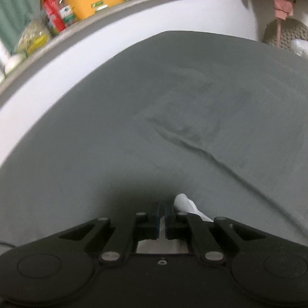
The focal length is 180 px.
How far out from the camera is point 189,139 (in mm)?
213

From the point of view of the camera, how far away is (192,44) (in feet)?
1.25

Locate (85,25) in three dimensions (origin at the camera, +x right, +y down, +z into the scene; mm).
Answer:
(-194, -359, 368)

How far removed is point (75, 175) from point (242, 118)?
24.4 centimetres

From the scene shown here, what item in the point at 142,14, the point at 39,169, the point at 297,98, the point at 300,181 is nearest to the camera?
the point at 300,181

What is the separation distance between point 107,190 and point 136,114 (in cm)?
12.6

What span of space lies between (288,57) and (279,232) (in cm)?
37.0

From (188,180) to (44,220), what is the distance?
0.680ft

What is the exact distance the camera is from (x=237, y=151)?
0.610 feet

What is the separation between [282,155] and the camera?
0.542 ft

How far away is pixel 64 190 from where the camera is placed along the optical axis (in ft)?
0.74

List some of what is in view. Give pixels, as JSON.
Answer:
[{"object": "woven round basket", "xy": [289, 32]}]

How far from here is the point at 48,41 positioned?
33.9cm

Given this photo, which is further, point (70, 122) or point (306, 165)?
point (70, 122)

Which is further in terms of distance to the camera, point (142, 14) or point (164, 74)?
point (142, 14)

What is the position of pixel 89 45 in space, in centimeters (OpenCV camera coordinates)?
(-19.5, -32.4, 43.1)

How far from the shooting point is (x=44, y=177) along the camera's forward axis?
0.26 meters

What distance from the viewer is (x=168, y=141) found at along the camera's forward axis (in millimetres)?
220
